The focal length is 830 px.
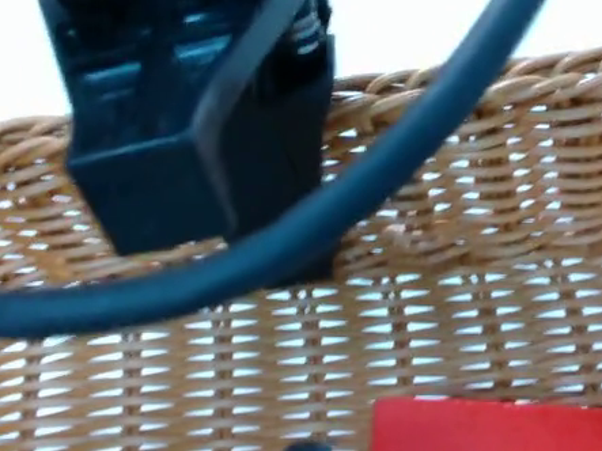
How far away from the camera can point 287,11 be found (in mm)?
174

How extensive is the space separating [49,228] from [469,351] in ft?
0.420

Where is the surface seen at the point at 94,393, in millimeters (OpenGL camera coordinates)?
(-61, -50, -249)

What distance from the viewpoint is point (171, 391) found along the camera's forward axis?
0.248 meters

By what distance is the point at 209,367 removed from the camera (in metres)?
0.250

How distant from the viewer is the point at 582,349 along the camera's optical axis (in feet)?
0.788

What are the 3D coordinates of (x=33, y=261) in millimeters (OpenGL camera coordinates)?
(-80, -11, -255)

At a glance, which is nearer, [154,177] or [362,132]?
[154,177]

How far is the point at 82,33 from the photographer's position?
17.3 centimetres

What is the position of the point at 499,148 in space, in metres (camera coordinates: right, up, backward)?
(0.054, 0.021, -0.223)

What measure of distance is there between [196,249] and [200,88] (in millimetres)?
90

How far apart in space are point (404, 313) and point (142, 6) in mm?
122

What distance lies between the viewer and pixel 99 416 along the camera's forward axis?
0.245 metres

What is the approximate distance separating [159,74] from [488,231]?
124 millimetres

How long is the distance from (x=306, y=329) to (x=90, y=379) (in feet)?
0.217

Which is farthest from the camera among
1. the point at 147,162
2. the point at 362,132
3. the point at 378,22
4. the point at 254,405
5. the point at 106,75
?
the point at 378,22

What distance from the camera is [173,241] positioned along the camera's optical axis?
0.484ft

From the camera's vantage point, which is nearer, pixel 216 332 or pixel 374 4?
pixel 216 332

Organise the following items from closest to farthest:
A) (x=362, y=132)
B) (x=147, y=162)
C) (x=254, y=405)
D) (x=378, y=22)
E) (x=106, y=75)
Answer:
(x=147, y=162) → (x=106, y=75) → (x=362, y=132) → (x=254, y=405) → (x=378, y=22)

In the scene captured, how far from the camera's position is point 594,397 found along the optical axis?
0.762ft

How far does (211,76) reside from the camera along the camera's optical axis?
0.154 m

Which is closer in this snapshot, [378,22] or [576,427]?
[576,427]

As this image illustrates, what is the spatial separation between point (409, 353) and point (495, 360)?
25 mm
